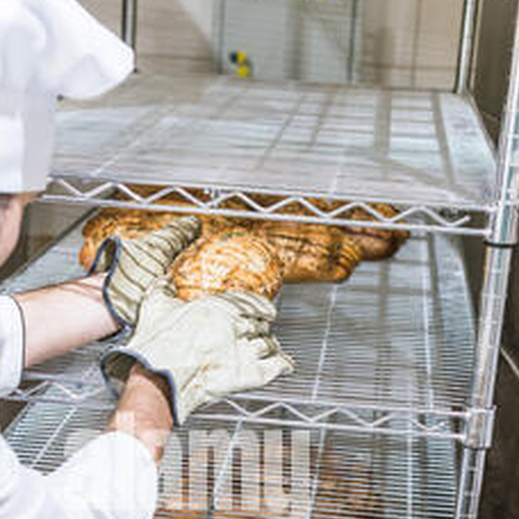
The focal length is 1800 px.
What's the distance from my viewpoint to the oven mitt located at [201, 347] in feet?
approximately 6.4 feet

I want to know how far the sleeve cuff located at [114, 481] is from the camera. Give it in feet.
approximately 6.1 feet

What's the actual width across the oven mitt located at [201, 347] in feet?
approximately 0.4 feet

